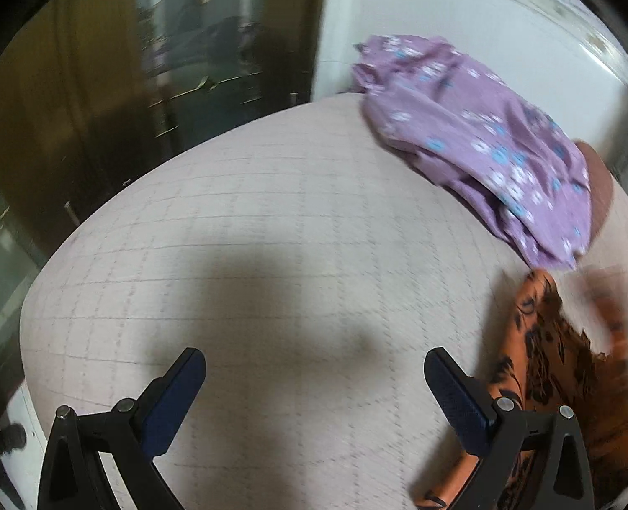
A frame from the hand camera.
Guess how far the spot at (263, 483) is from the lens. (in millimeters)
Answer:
117 mm
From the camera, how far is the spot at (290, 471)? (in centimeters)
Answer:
12.5 cm
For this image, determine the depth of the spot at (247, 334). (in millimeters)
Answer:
184 mm
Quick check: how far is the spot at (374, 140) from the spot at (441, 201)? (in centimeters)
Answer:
15.4 cm
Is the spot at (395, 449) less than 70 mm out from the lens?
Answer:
no
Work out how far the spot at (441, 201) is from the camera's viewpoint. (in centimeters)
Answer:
31.9 cm
